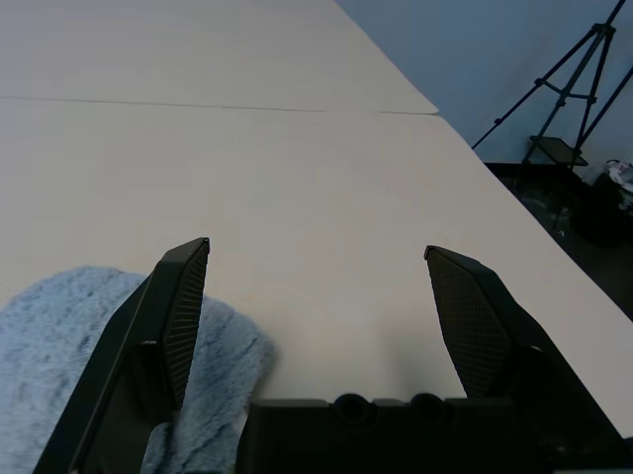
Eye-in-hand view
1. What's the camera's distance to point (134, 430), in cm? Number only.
8
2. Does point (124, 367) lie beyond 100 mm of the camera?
no
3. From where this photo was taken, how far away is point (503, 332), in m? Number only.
0.08
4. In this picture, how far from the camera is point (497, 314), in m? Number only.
0.09
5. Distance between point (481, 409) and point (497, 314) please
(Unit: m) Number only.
0.03
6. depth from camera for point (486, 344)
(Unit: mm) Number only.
92
